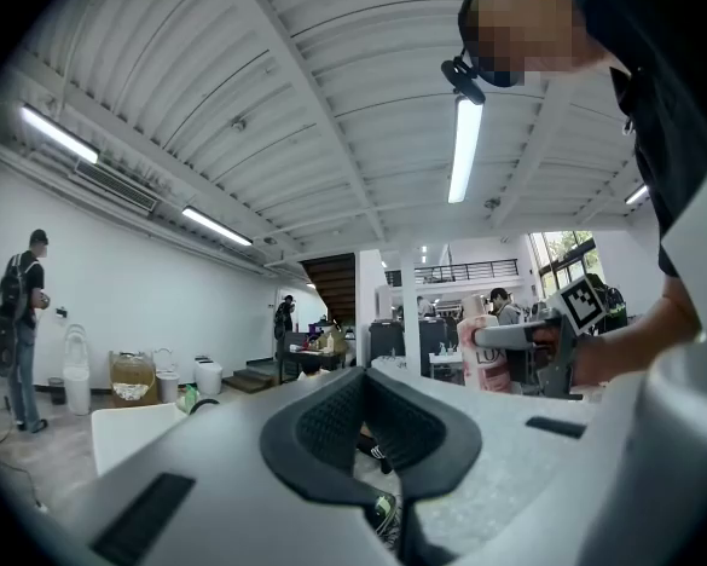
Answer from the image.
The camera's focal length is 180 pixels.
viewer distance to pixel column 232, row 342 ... 3.68 metres
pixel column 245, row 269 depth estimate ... 4.09 metres
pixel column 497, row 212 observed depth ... 2.26 metres
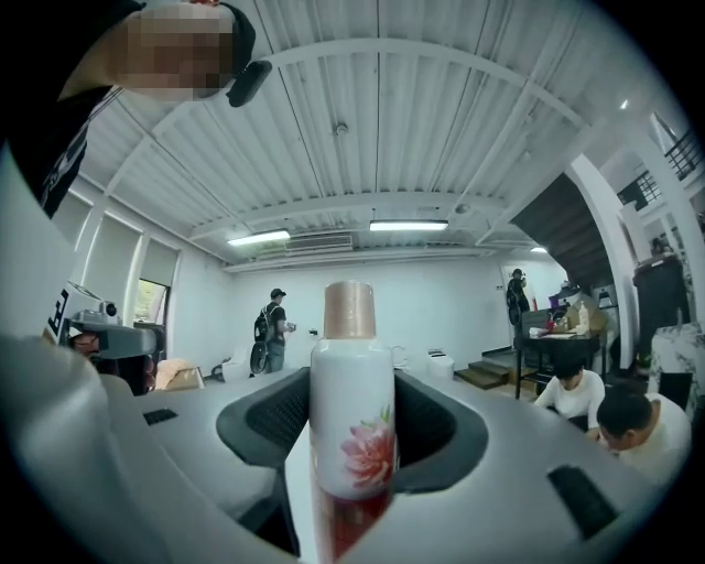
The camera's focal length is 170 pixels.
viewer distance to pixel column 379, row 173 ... 1.77 metres
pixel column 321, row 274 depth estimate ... 3.61 metres
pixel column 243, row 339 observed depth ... 3.37 metres
